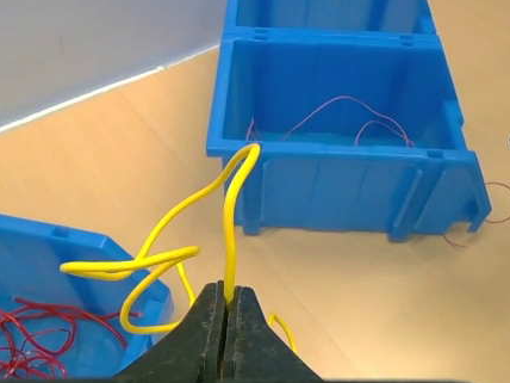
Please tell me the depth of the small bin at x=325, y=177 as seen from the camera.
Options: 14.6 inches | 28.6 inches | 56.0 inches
14.6 inches

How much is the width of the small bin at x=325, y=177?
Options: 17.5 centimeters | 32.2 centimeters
17.5 centimeters

